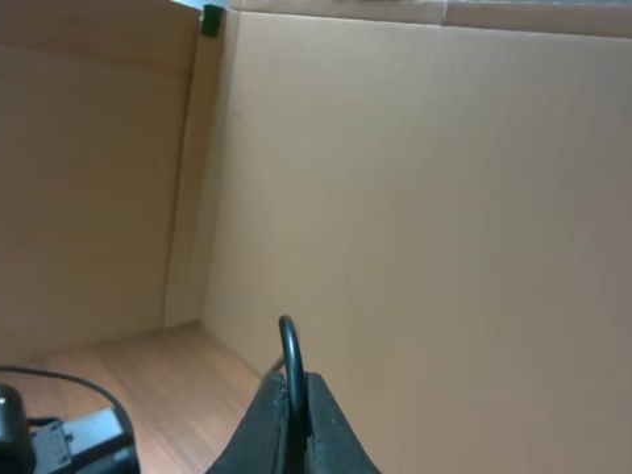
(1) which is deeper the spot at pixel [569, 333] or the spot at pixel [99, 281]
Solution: the spot at pixel [99, 281]
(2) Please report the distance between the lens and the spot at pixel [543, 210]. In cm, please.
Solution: around 55.4 cm
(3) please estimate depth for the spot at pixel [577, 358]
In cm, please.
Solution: around 53.8 cm
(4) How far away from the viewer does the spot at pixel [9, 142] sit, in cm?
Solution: around 68.7 cm
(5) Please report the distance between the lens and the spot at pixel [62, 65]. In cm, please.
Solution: around 69.7 cm
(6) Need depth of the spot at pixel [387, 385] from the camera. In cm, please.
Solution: around 73.5 cm
